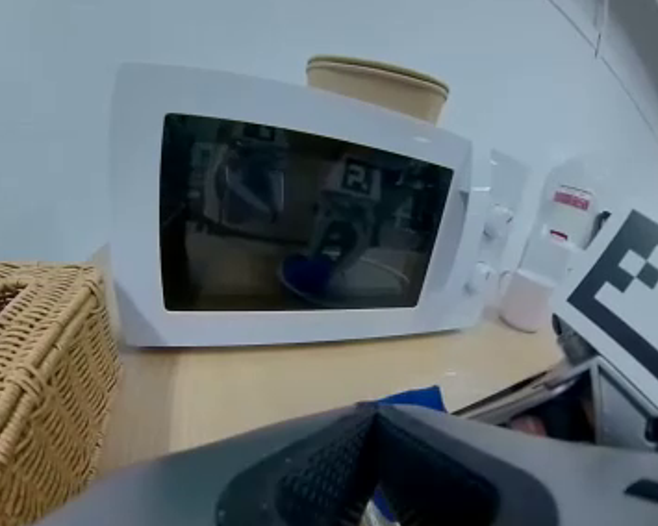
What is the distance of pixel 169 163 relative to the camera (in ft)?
0.669

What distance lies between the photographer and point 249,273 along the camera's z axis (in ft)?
0.841

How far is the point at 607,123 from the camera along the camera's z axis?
125.5 centimetres

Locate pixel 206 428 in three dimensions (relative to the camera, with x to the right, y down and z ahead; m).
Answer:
(-0.099, 0.129, 0.198)

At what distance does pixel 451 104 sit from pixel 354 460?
1243 millimetres

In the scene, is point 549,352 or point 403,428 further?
point 549,352

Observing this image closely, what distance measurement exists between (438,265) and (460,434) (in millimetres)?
253

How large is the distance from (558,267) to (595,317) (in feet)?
5.162

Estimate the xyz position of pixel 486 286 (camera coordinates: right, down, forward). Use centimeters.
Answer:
(20.0, 3.0, 32.2)

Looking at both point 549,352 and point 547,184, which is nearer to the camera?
point 549,352

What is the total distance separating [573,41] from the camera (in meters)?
0.991

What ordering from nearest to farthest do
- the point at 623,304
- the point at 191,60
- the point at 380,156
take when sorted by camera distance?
the point at 623,304
the point at 380,156
the point at 191,60

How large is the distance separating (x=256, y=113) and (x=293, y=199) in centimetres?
7.6

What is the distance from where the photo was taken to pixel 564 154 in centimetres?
123.4

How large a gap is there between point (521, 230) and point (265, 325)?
1.560 meters

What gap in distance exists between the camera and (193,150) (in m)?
0.205

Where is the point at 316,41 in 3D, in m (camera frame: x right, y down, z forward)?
(-0.065, -0.729, 0.791)

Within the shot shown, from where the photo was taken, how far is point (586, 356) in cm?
8.4

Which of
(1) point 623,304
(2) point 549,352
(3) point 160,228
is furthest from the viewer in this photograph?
(2) point 549,352

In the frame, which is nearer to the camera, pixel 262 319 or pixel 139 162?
pixel 139 162

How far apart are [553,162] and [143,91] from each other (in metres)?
1.799

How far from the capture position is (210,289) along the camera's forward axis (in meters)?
0.251

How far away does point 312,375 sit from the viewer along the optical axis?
27.4cm
